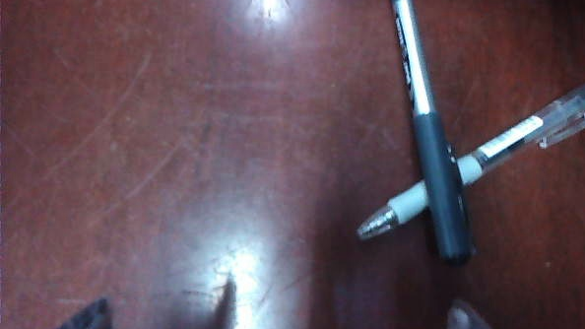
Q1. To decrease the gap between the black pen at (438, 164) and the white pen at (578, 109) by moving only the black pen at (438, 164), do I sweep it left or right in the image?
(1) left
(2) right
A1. 2

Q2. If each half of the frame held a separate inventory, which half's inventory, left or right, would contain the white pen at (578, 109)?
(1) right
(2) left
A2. 1

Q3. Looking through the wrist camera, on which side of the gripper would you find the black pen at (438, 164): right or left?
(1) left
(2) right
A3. 2

